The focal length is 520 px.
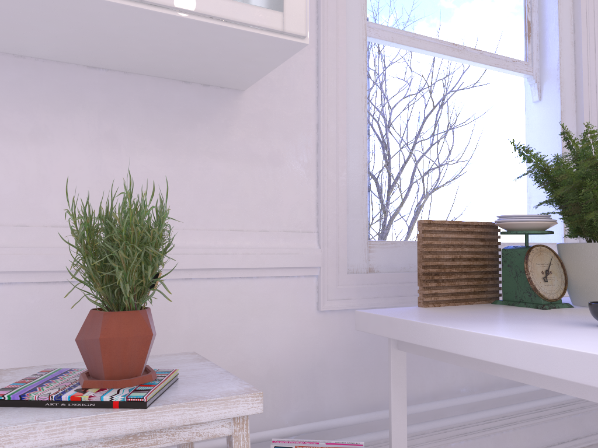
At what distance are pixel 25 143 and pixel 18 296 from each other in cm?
36

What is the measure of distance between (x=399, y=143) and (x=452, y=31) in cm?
151

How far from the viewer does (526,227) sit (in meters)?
1.40

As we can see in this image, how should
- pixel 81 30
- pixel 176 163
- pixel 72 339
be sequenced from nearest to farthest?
1. pixel 81 30
2. pixel 72 339
3. pixel 176 163

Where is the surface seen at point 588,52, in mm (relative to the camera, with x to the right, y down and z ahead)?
(1282, -760, 2290)

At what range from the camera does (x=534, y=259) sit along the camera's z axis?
1393 millimetres

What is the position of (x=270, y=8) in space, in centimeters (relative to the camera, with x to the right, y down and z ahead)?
(-6, -46, 111)

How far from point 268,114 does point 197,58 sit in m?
0.34

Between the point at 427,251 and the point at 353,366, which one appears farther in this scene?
the point at 353,366

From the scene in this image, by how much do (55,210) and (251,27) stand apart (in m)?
0.64

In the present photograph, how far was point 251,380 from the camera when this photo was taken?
1475mm

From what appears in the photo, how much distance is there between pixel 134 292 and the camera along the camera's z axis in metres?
0.85

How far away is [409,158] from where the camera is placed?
3.80 meters

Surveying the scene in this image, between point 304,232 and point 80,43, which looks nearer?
point 80,43

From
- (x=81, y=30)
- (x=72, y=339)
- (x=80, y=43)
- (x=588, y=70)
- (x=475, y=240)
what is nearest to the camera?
(x=81, y=30)

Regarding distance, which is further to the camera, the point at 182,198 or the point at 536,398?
the point at 536,398

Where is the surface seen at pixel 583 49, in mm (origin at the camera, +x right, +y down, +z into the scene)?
(1252, -766, 2277)

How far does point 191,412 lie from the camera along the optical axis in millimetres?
806

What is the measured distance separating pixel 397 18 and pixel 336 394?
4.57 ft

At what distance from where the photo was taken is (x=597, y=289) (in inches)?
53.8

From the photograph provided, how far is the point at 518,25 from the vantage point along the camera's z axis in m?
2.30

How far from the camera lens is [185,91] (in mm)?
1423

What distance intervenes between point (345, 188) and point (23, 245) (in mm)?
923
